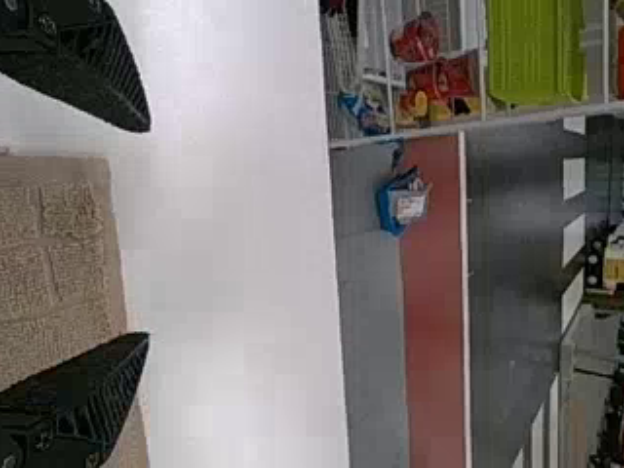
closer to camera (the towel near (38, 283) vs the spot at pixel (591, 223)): the towel near (38, 283)
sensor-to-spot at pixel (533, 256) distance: 429 cm
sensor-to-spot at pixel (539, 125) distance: 439 cm
